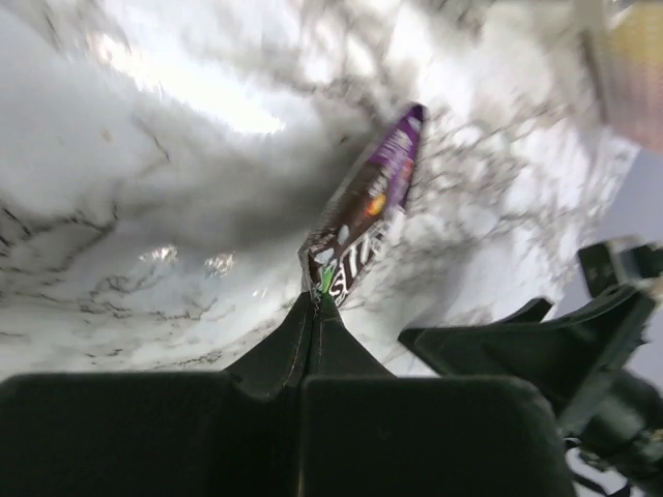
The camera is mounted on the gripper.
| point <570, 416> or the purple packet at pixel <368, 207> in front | The purple packet at pixel <368, 207> |
